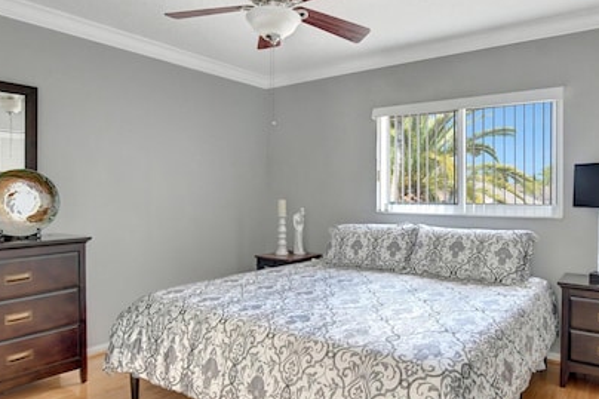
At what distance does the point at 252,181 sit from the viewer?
15.9ft

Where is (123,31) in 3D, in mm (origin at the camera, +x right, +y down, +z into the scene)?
(-1361, -1323, 3727)

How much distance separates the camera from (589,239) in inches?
114

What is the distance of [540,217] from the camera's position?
310 centimetres

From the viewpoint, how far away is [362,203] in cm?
420

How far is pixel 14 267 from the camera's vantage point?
9.29ft

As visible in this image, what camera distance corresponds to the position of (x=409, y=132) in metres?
3.95

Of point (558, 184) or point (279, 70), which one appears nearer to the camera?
point (558, 184)

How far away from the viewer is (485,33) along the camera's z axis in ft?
10.9

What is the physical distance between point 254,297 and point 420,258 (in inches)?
53.7

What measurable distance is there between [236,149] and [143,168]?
1.04 meters

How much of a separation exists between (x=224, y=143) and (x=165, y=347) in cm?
251

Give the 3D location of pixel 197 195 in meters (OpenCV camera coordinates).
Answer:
(-0.94, -0.03, 4.33)

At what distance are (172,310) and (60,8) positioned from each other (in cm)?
232

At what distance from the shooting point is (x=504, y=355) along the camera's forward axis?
188cm

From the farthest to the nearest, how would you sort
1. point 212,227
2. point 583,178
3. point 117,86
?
1. point 212,227
2. point 117,86
3. point 583,178

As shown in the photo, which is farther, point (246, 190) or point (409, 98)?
point (246, 190)

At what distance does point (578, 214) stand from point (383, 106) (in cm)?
194

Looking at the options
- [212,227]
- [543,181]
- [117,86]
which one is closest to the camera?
[543,181]

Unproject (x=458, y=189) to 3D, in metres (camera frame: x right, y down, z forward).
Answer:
(1.37, -0.09, 3.58)

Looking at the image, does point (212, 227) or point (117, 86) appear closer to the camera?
point (117, 86)

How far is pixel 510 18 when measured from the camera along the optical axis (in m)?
3.03

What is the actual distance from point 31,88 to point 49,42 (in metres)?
0.38
